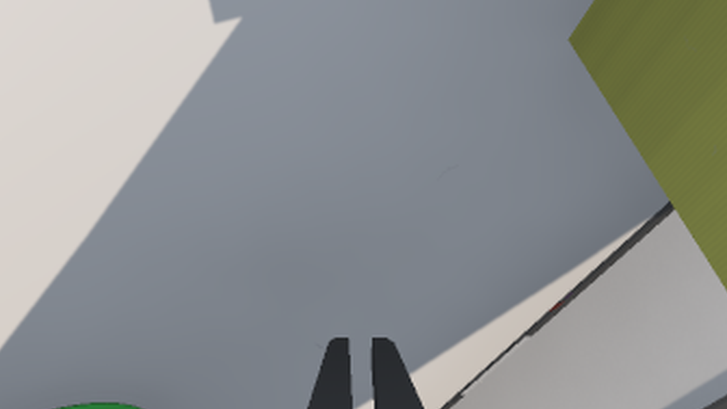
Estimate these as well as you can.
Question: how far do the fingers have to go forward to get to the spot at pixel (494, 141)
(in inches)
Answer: 0.3 inches

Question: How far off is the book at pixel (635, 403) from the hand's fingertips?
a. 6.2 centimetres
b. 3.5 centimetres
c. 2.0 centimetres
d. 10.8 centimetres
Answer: a

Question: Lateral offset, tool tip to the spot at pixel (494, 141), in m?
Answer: Right 0.018 metres

